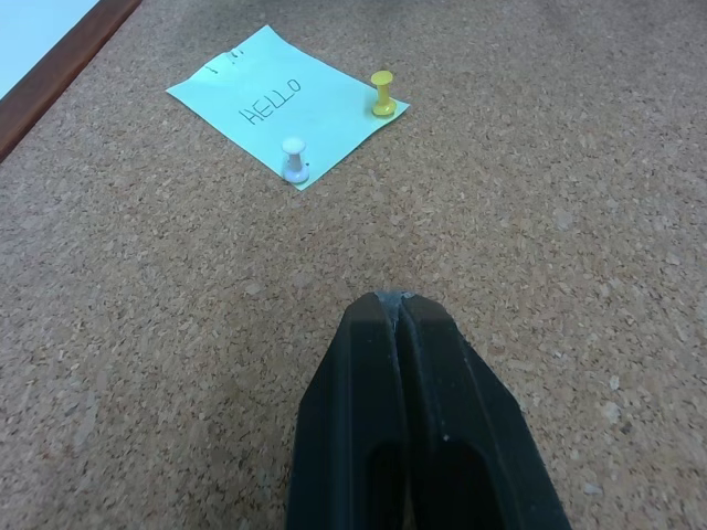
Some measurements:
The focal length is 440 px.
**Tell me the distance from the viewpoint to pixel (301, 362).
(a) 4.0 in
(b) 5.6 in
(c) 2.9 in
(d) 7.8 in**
a

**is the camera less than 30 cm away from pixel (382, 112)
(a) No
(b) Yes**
b

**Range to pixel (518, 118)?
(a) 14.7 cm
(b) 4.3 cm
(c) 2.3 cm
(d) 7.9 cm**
a

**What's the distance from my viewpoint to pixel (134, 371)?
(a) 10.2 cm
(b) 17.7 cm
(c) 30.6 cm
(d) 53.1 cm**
a

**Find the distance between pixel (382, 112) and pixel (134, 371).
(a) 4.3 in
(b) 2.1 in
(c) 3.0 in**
a

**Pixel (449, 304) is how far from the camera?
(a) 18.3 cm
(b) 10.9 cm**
b

